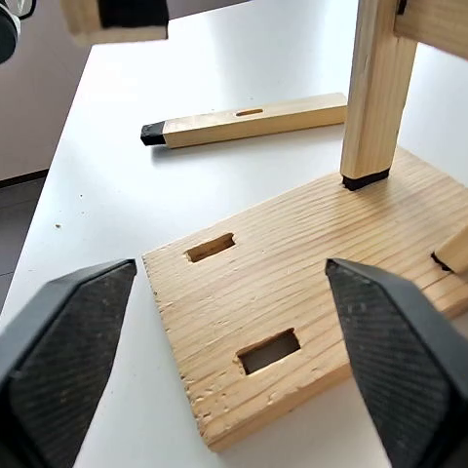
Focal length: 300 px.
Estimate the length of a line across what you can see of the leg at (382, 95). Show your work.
True span ≈ 3.6 cm
Endpoints: (349, 92), (405, 98)
Span in the image = √((405 − 349)² + (98 − 92)²) = 56 px
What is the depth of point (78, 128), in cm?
41.6
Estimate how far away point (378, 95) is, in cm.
18.2
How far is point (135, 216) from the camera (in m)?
0.282
